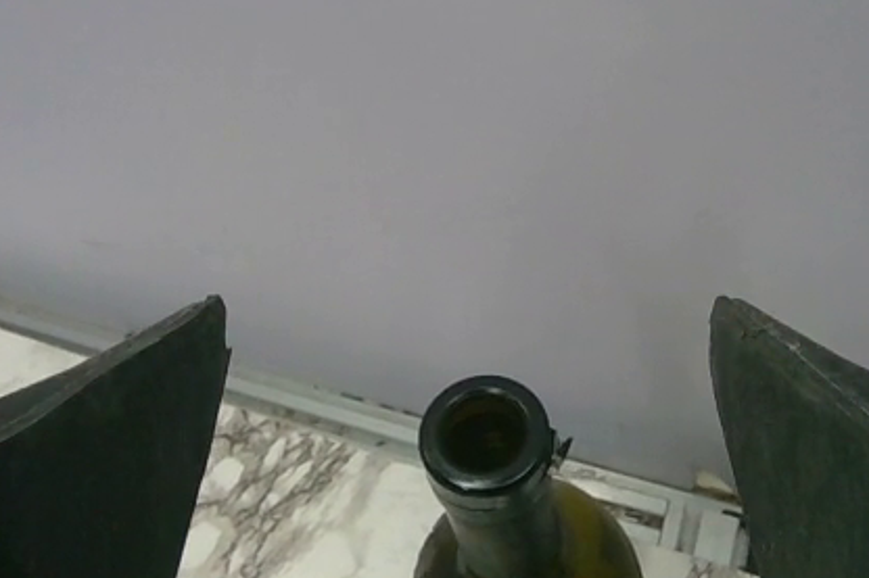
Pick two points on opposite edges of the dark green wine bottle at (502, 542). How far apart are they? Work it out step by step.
Real span ≈ 6.2 cm
Endpoints: (425, 542), (629, 542)
Span in pixels = 629 - 425 = 204 px
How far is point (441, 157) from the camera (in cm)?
35.5
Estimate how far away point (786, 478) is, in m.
0.110
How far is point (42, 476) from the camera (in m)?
0.089
